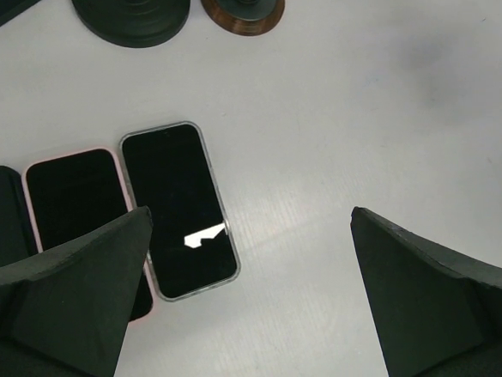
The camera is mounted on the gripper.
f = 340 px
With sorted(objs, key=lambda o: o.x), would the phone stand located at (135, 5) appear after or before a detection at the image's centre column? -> Before.
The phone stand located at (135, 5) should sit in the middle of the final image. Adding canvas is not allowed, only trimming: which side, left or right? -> Right.
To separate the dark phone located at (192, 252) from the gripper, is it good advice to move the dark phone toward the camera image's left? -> Yes.
